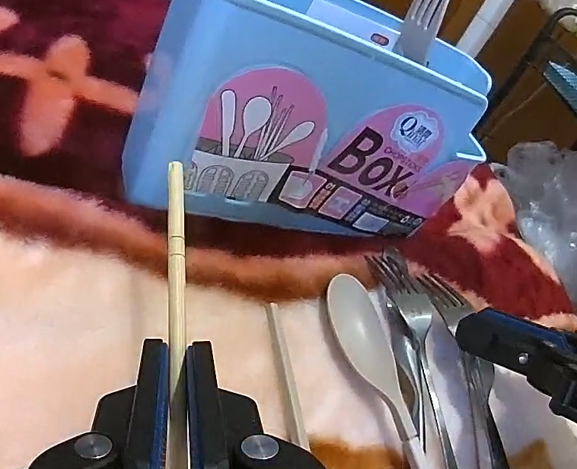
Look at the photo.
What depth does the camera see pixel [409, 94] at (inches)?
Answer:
7.5 in
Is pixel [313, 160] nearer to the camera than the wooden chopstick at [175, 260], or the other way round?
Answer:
the wooden chopstick at [175, 260]
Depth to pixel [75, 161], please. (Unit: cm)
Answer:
19.6 cm
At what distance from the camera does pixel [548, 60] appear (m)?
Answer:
0.588 m
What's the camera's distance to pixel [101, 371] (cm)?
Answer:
14.1 cm
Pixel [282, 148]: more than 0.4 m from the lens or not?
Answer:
no
